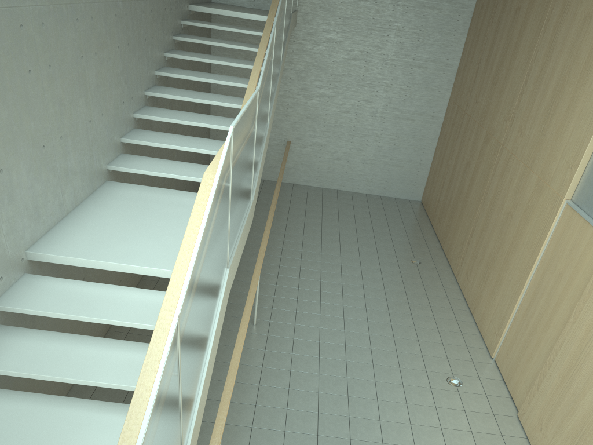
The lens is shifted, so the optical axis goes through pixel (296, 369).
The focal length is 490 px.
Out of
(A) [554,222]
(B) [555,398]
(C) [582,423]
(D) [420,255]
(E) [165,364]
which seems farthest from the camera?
(D) [420,255]

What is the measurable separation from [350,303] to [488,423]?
2586 mm

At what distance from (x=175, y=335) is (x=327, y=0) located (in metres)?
9.26

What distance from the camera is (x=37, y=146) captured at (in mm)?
3758

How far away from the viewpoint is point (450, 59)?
365 inches

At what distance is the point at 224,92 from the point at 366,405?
7.75 m

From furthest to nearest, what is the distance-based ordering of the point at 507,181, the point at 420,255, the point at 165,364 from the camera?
the point at 420,255 → the point at 507,181 → the point at 165,364

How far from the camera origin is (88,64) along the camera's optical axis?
441cm

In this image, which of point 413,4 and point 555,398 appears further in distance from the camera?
point 413,4

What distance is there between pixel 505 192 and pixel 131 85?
4770 millimetres

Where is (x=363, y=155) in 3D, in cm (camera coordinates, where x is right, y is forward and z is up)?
(142, 1038, 452)

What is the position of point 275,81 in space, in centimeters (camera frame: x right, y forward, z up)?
(-26, 625, 366)

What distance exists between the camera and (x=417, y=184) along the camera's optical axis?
35.1ft

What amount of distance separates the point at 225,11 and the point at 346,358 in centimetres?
578

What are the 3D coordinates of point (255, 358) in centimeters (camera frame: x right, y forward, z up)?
(-48, 567, 13)

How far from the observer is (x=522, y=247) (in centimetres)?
578

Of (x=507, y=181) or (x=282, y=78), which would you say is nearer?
(x=507, y=181)

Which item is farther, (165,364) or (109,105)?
(109,105)

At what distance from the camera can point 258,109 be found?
4611 mm

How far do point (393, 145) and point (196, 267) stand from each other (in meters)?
9.07

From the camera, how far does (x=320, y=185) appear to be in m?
10.8

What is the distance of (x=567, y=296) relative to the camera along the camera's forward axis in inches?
188

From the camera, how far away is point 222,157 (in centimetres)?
297
